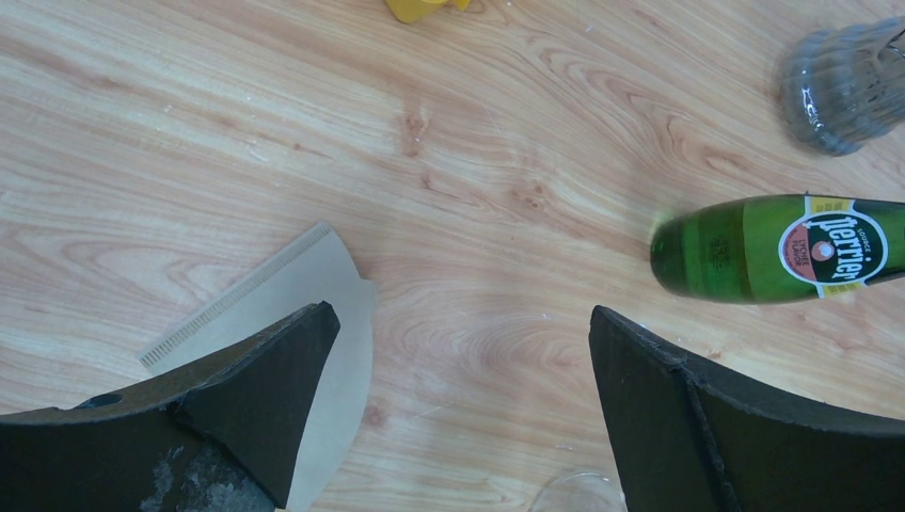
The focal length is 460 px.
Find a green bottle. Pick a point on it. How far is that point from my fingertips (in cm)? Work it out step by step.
Where the fingertips would meet: pixel (456, 314), depth ~ 14.9 cm
Green bottle: pixel (767, 250), depth ~ 25.4 cm
Ahead = object depth - fingertip depth = 25.4 - 14.9 = 10.5 cm
Right of the fingertips ~ 17.2 cm
Down from the fingertips ~ -2.3 cm
Distance = sqrt(ahead**2 + right**2 + down**2) = sqrt(10.5**2 + 17.2**2 + (-2.3)**2) = 20.3 cm
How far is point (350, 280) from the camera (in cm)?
26.2
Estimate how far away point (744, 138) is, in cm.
38.3
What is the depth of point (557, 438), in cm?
30.5
